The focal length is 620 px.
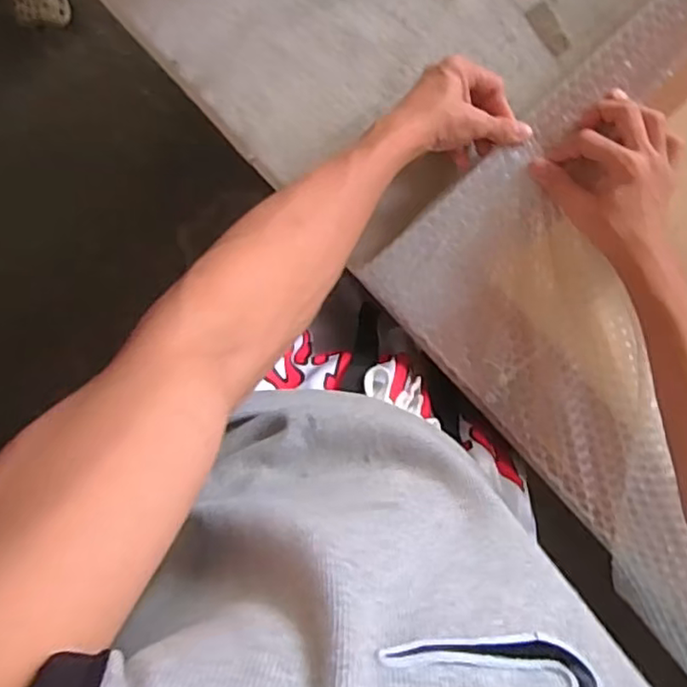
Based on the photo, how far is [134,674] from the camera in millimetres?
188

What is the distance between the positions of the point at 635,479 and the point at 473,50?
15.03 inches

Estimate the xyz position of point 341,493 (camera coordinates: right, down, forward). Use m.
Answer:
(0.002, 0.069, 0.320)

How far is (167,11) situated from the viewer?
540mm

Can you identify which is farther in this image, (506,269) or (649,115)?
(506,269)

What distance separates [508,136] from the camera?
0.466m

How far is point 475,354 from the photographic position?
1.726ft

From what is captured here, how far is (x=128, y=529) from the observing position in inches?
9.06

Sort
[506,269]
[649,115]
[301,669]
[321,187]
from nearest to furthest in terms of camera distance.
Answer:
[301,669], [321,187], [649,115], [506,269]

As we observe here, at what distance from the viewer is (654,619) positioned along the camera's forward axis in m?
0.550

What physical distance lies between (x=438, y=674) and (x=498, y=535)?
0.101 metres

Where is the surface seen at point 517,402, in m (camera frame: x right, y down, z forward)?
(0.150, 0.046, 0.526)

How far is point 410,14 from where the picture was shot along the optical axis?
50.6 centimetres

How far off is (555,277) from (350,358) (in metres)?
0.188

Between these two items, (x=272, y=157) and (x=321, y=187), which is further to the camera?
(x=272, y=157)

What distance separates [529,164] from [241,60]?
10.96 inches

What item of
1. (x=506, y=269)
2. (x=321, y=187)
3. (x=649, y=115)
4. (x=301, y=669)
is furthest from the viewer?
(x=506, y=269)

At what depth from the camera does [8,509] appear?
8.76 inches

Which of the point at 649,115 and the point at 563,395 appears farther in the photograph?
the point at 563,395

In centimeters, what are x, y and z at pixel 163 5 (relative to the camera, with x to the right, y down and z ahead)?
(-16.3, -30.9, 53.9)

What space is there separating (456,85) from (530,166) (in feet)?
0.304

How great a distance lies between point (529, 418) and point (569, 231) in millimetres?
162

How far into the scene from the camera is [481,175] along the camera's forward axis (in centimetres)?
48.7
